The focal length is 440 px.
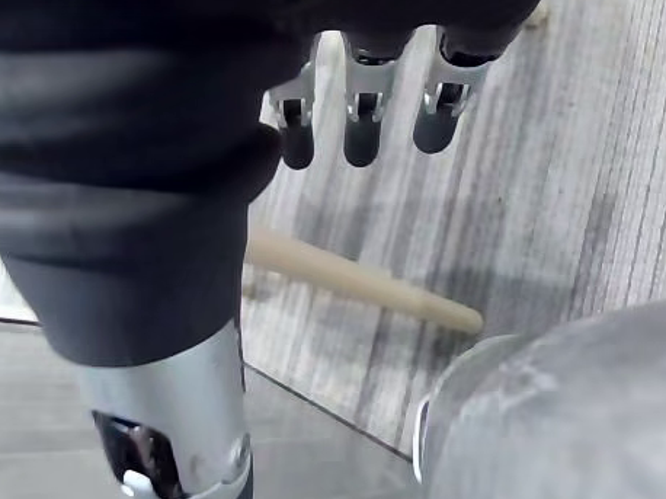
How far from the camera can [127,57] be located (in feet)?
0.136

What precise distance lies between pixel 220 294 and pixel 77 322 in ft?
0.060

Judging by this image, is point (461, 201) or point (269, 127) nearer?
point (269, 127)

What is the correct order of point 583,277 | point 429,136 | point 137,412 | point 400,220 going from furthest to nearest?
point 400,220, point 583,277, point 429,136, point 137,412

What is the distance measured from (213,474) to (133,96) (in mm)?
60

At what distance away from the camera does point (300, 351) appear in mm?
628

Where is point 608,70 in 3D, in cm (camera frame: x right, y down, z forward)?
(25.7, -16.8, 42.7)

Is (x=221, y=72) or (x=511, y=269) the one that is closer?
(x=221, y=72)

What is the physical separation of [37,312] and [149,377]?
0.057 ft

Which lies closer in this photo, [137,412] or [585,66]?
[137,412]

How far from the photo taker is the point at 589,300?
15.30 inches

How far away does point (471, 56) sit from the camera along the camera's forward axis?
12.7 cm

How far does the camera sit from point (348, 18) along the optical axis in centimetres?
7.5

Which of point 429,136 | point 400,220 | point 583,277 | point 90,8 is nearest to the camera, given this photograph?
point 90,8

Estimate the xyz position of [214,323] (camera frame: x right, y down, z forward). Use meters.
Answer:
(-0.017, 0.011, 0.062)

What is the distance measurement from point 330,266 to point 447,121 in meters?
0.194

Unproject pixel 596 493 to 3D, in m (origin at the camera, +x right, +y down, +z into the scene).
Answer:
(0.069, 0.064, 0.121)

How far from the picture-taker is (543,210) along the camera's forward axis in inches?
16.99

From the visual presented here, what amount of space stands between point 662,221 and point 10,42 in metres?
0.442

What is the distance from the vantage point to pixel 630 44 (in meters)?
0.420

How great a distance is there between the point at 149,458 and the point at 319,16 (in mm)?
73

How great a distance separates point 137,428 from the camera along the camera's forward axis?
0.204 ft

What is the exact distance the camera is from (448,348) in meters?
0.474
